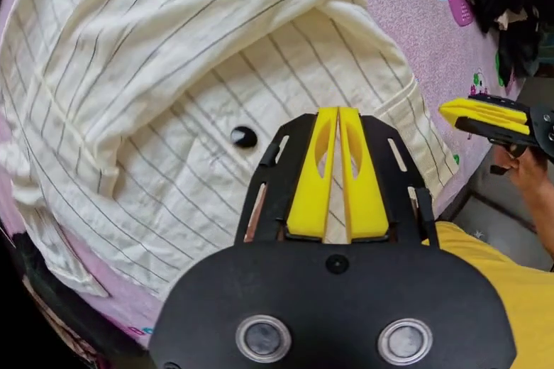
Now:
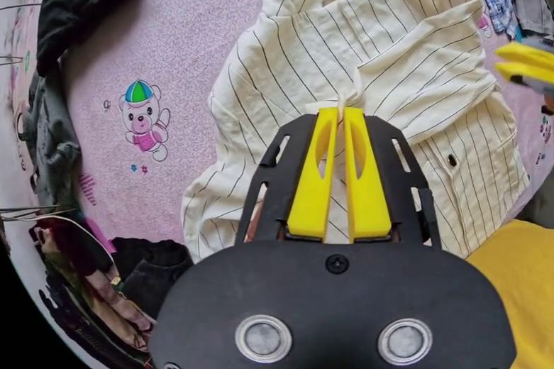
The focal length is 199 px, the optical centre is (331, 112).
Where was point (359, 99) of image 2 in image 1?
[81, 40]
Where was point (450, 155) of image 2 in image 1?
[243, 125]
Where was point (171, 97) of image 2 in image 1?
out of view
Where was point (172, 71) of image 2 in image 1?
out of view
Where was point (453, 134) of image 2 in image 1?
[251, 84]
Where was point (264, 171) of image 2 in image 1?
on the gripper
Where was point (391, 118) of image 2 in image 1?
[112, 60]
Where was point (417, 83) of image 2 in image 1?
out of view
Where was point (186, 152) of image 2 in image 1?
out of view
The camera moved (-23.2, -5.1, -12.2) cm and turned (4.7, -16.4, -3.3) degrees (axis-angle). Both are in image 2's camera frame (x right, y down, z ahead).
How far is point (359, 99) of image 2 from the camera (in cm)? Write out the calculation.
In image 1: (81, 40)
Lens distortion: too large to triangulate
Depth by eye ≈ 26.8 cm
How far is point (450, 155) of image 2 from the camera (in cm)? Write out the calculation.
In image 1: (243, 125)
Lens distortion: too large to triangulate
Depth by eye ≈ 30.1 cm
